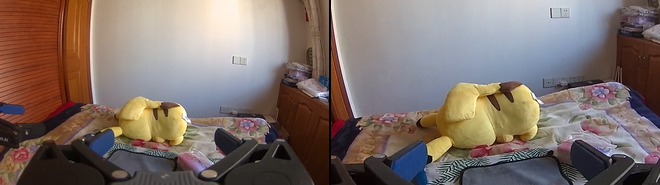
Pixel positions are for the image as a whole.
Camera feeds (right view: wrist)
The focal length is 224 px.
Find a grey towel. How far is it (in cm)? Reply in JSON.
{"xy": [513, 181], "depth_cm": 55.8}
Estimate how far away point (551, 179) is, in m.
0.55
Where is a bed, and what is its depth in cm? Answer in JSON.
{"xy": [633, 122], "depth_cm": 80.9}
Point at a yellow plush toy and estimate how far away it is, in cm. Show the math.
Location: (486, 116)
Edges: (479, 84), (481, 144)
Apparent size = √((481 − 479)² + (144 − 84)²) = 60 px
Real size ≈ 20.6 cm
Depth = focal length × real size ÷ apparent size = 224 × 20.6 ÷ 60 = 76.9 cm
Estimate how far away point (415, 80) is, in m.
1.69
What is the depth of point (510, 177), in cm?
57.8
